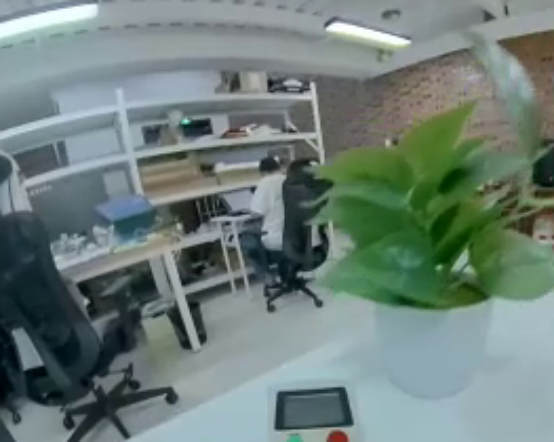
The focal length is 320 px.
distance from the point at [57, 131] to the point at [359, 177] (feet)? A rough figure will do. Tell me briefly. Roughly 10 ft in a straight line.
whether the point at [102, 426] is farther from the viewer than the point at [422, 38]
Return a boolean. false
Roughly how far is the point at [428, 314] from the point at [207, 59] in the actual scene (feet)? A rough figure will do. Tell me briefly. Straight line: 13 ft.
Between the point at [428, 314] and the point at [57, 131], which is further from where the shot was taken? Tell me briefly. I think the point at [57, 131].
How do the point at [359, 177] and the point at [207, 59] compare, which is closer to the camera? Tell me briefly. Looks like the point at [359, 177].
